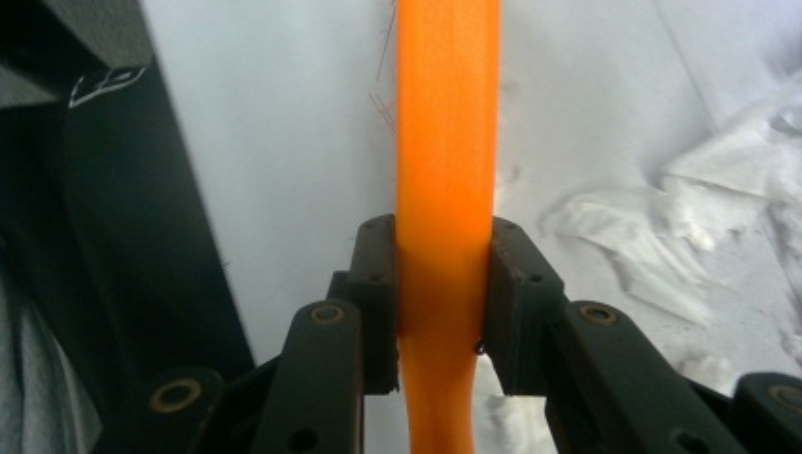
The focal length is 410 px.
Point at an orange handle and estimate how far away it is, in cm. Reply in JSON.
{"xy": [447, 27], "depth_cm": 8.2}
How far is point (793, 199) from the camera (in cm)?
14.8
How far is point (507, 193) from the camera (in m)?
0.160
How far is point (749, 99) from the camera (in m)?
0.150
